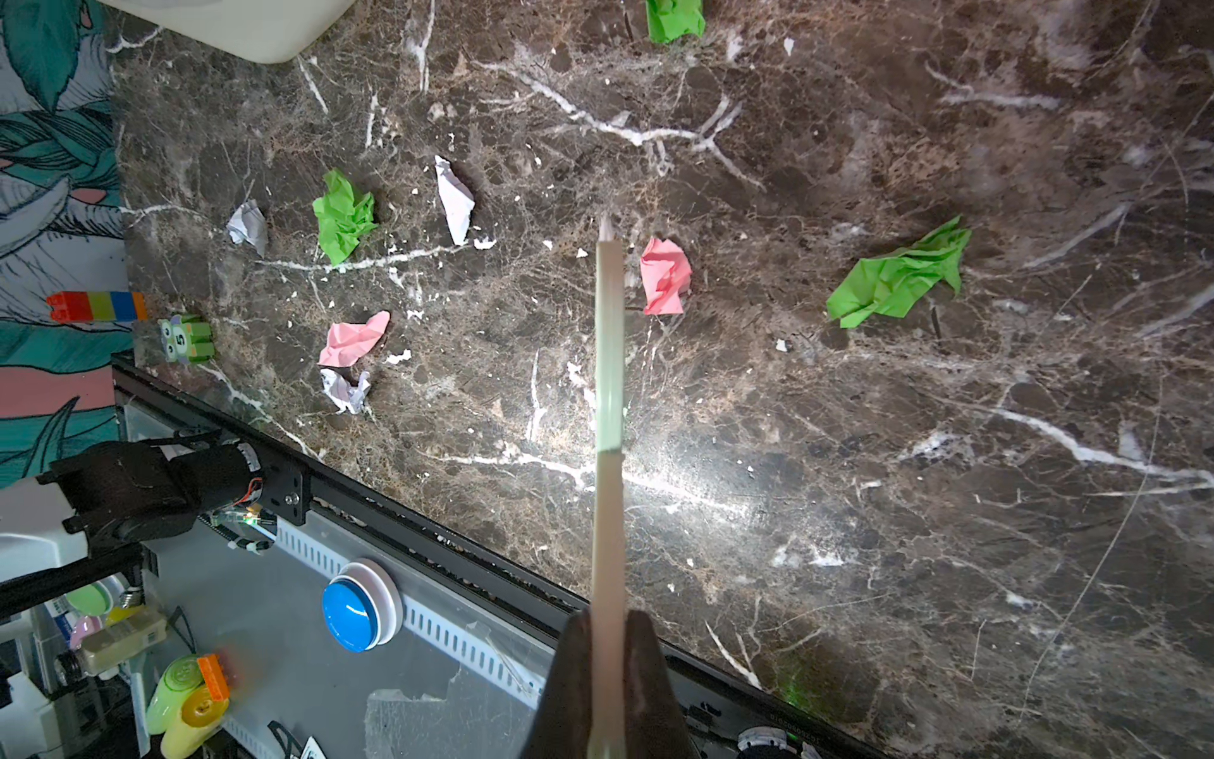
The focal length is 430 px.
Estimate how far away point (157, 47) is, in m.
0.45
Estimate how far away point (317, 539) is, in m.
0.48
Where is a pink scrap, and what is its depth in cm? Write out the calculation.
Position in the image: (664, 274)
Edge pixels: (666, 239), (666, 314)
Apparent size = 314 - 239 = 75 px
Real size ≈ 4.8 cm
Depth = focal length × real size / apparent size = 430 × 4.8 / 75 = 27.5 cm
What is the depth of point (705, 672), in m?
0.33
